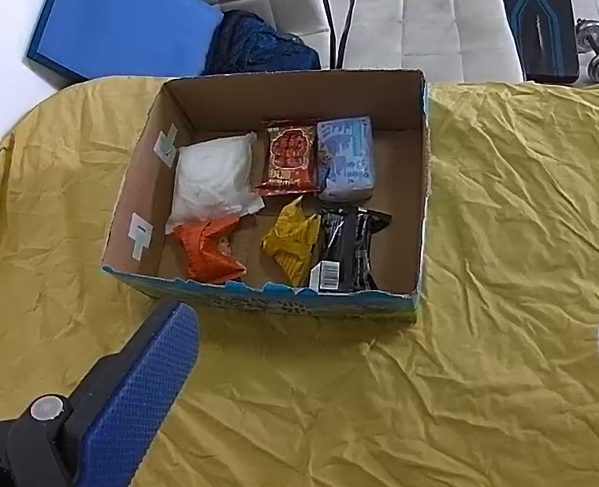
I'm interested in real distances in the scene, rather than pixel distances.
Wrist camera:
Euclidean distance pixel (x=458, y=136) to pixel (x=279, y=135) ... 8.6 inches
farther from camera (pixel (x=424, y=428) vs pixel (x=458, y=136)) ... pixel (x=458, y=136)
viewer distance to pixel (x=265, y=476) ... 18.6 inches
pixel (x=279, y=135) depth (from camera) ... 23.1 inches
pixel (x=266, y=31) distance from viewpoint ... 41.6 inches
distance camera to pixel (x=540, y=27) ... 51.8 inches
